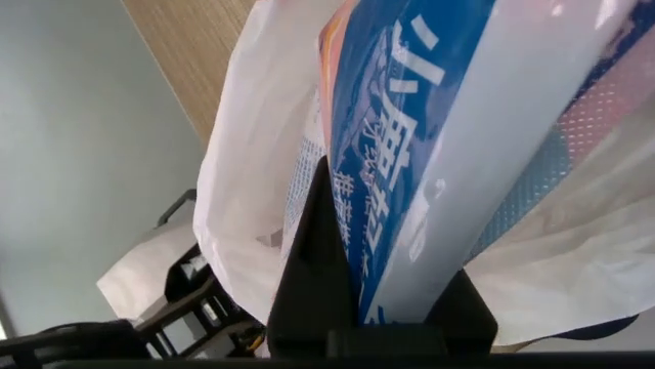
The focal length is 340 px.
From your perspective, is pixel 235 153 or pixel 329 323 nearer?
pixel 329 323

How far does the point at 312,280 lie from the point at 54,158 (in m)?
1.59

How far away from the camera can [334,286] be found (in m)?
0.07

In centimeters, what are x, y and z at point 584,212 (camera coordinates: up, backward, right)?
(-1.6, -17.6, 13.8)

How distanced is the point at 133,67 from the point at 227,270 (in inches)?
52.85

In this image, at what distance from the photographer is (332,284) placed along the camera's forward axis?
0.228 feet

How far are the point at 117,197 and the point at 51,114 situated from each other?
446mm

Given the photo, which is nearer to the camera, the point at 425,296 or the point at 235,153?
the point at 425,296

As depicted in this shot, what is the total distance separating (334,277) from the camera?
0.233 feet

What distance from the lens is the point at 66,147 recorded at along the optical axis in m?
1.26

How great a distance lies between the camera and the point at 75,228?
1239 millimetres

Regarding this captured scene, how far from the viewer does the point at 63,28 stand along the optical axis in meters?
1.31

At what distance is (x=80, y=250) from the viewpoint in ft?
4.04

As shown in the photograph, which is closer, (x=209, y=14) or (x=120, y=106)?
(x=209, y=14)

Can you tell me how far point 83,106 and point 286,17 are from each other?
1.45 metres

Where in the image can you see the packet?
(440,133)

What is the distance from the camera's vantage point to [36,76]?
1314 mm

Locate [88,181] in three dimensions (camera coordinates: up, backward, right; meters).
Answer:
(0.005, -1.238, -0.883)
